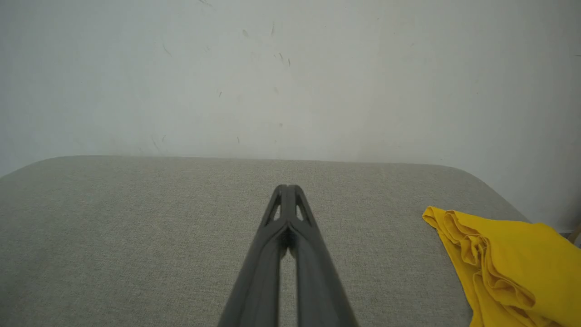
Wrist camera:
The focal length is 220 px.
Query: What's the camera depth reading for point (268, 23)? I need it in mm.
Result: 490
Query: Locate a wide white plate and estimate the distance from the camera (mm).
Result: Can't see any wide white plate
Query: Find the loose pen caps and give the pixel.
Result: Not in this picture
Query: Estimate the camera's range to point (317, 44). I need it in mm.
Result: 501
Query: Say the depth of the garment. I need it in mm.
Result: 203
